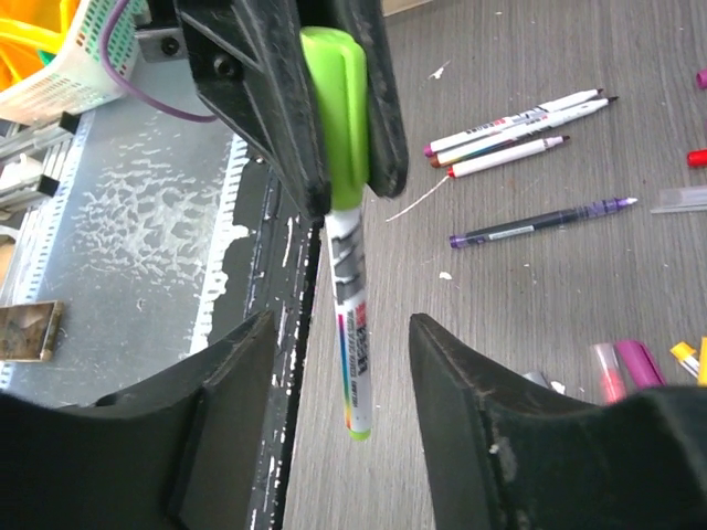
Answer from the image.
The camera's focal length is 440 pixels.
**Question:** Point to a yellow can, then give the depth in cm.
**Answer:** yellow can not found

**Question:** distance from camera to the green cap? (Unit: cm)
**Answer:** 9.6

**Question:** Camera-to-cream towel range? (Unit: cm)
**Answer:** not in the image

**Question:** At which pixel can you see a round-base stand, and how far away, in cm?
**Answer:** not found

